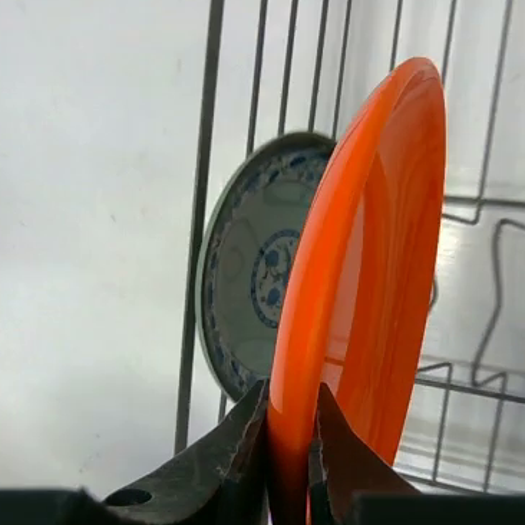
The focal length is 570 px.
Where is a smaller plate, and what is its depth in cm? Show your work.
Location: (263, 205)
Edge pixels: (216, 379), (285, 135)
Size in pixels = √((285 − 216)² + (379 − 135)²) = 254 px
Real size ≈ 11.9 cm
Depth = focal length × real size ÷ size in pixels = 570 × 11.9 ÷ 254 = 26.7 cm
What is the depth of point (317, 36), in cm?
35.7
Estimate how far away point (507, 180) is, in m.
0.33
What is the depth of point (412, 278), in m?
0.21
